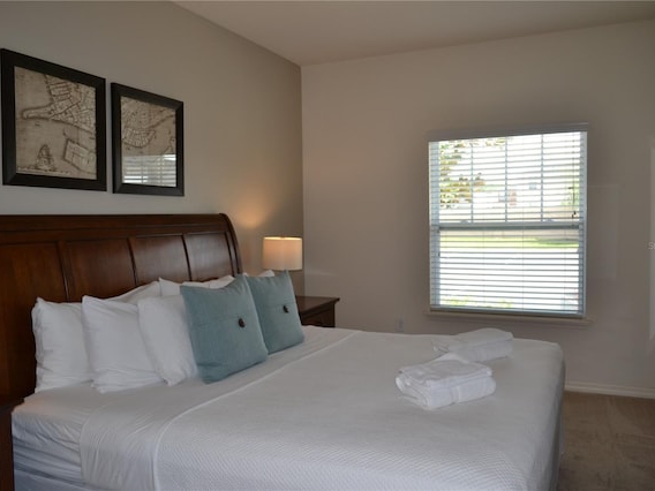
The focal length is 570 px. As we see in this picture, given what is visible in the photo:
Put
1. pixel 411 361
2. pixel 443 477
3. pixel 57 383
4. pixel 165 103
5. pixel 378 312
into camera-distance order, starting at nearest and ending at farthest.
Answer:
1. pixel 443 477
2. pixel 57 383
3. pixel 411 361
4. pixel 165 103
5. pixel 378 312

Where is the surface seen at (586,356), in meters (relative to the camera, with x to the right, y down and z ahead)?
(2.07, 0.89, 4.59)

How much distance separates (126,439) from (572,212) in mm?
3727

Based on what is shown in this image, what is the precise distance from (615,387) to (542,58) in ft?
8.80

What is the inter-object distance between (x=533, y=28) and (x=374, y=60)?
1.40m

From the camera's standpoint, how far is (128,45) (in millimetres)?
3355

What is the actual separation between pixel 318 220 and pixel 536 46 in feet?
7.91

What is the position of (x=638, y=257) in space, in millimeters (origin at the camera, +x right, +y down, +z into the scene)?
(2383, 93, 4405)

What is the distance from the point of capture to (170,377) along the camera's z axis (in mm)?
2552

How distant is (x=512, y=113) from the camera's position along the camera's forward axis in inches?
186

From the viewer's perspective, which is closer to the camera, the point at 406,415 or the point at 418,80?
the point at 406,415

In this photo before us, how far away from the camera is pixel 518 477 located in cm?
167

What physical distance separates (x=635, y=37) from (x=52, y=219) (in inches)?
167

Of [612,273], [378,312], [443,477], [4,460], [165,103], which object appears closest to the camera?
[443,477]

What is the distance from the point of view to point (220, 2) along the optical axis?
12.4 ft

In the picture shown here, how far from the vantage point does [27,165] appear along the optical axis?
2.71 m

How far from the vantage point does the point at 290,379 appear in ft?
8.55

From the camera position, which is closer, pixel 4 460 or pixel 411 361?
pixel 4 460

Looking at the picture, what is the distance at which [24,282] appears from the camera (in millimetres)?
2548

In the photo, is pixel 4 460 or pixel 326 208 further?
pixel 326 208

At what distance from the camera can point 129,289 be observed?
3.10 m

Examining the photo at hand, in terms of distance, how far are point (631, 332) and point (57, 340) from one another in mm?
4067

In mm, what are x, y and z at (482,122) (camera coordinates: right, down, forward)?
(1307, -1036, 4825)
